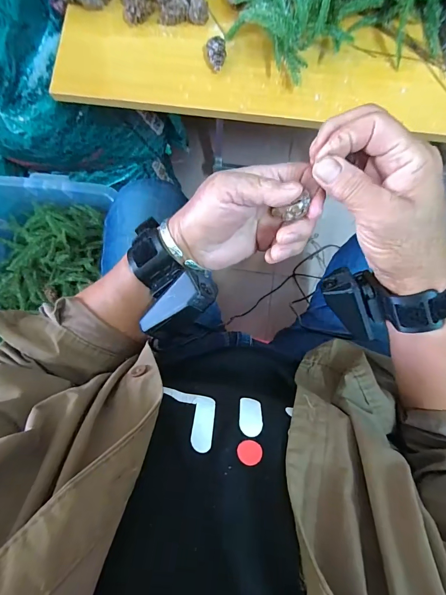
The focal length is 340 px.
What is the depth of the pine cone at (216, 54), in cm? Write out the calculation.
Edge pixels: (213, 36), (216, 73)
Actual size ≈ 4.4 cm
Size in pixels = √((216 - 213)² + (73 - 36)²) = 37 px
Depth = focal length × actual size / size in pixels = 340 × 4.4 / 37 = 40.4 cm
